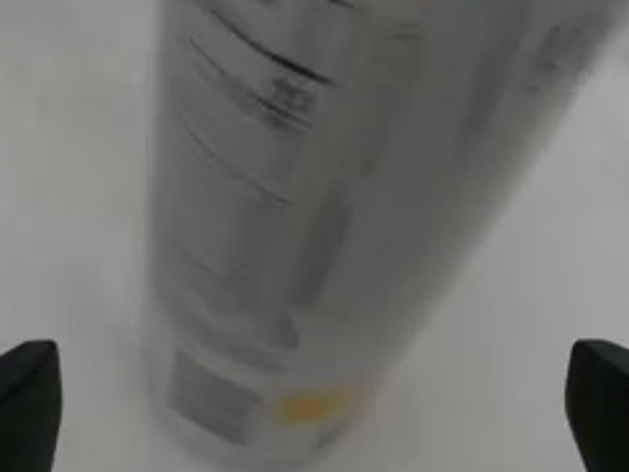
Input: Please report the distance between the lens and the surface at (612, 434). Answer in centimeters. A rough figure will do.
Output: That's 10 centimeters.
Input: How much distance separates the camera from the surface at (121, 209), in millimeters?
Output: Maybe 231 millimeters.
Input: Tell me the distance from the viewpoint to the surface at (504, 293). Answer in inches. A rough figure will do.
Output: Approximately 10 inches.
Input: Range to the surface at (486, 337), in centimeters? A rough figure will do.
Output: I'd estimate 24 centimeters.
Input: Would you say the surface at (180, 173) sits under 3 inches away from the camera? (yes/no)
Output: no
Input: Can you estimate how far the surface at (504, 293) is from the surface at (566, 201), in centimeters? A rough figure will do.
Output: Around 5 centimeters, point to point.
